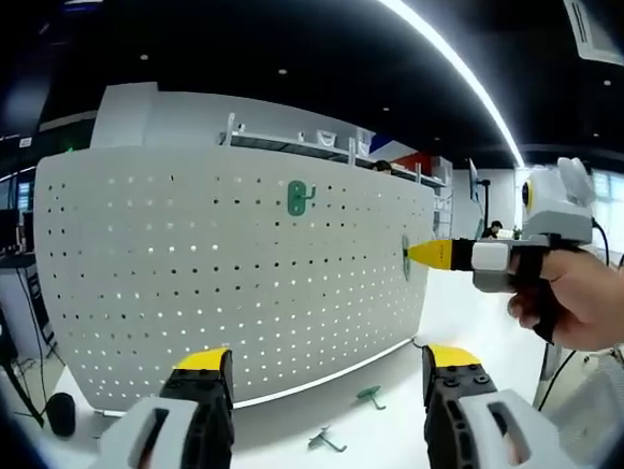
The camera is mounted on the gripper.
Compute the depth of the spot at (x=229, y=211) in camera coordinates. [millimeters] Looks like 248 millimeters.
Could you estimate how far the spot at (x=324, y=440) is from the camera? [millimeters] About 214 millimeters.
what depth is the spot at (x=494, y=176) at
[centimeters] I'd estimate 417.8 centimeters.
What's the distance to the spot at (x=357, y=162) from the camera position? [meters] About 2.923 meters from the camera.
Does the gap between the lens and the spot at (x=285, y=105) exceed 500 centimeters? no
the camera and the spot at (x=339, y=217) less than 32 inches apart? yes
